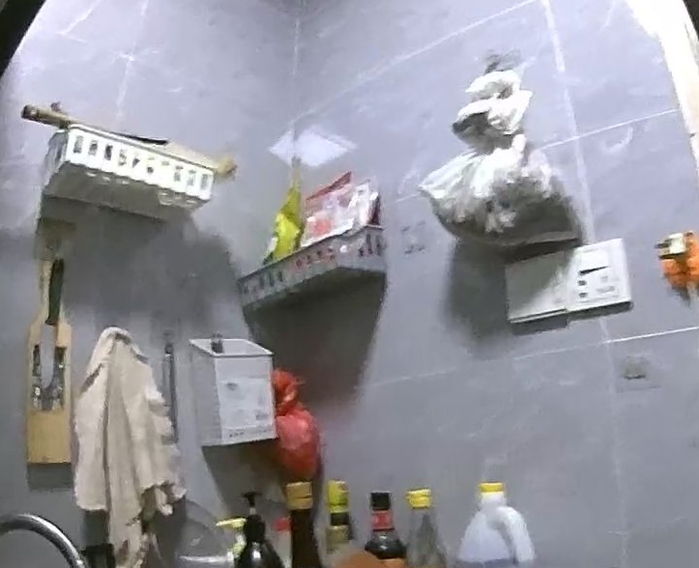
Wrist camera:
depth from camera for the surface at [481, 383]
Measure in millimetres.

Its depth is about 798 millimetres.

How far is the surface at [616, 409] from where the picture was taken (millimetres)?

It's 659 millimetres away.

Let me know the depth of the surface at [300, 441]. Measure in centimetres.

93.7 centimetres, roughly.

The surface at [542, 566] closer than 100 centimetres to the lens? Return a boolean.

true

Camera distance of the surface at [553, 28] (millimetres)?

It's roughly 845 millimetres from the lens.

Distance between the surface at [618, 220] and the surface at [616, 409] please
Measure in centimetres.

About 24.4 centimetres.

